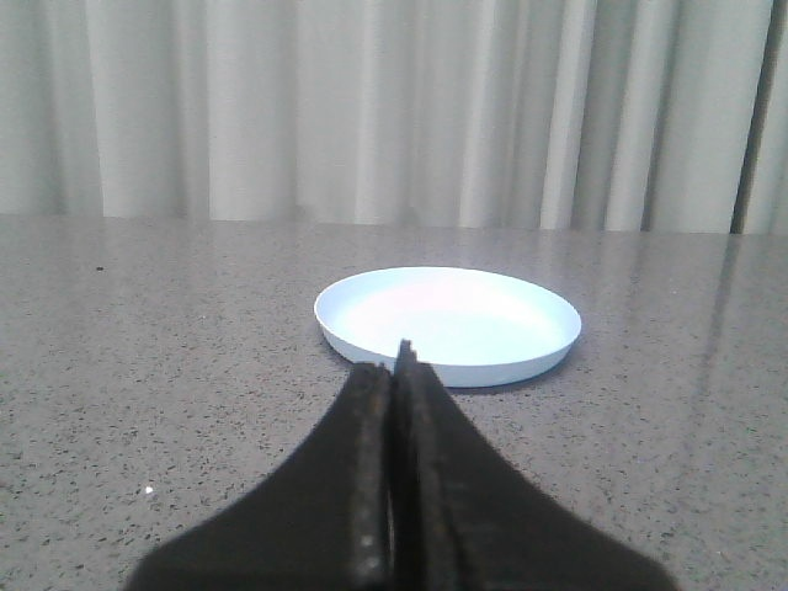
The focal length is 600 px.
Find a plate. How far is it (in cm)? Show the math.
Pixel: (488, 329)
Opposite edges: (321, 326), (580, 326)
Span in the image = 580 − 321 = 259 px
Actual span ≈ 17.4 cm
Distance = focal length × actual span ÷ span in the image = 600 × 17.4 ÷ 259 = 40.3 cm
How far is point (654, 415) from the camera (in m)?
0.332
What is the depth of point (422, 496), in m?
0.078
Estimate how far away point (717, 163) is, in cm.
75.5
